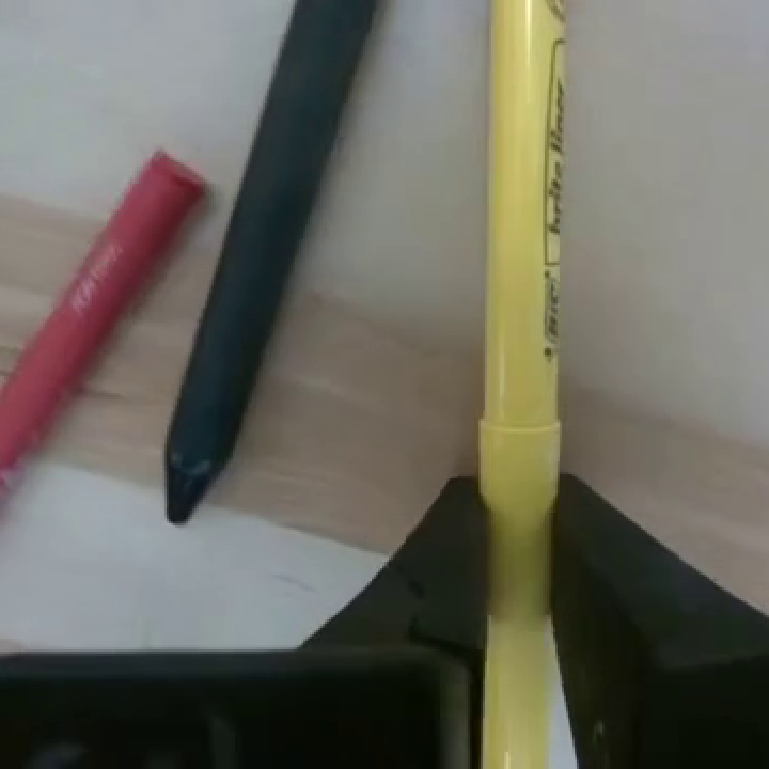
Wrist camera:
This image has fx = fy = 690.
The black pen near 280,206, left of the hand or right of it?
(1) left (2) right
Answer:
1
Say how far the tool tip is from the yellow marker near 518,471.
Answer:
0.023m.
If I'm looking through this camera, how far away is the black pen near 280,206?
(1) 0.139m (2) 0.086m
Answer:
2
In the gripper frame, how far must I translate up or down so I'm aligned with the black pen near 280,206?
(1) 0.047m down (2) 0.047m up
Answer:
2
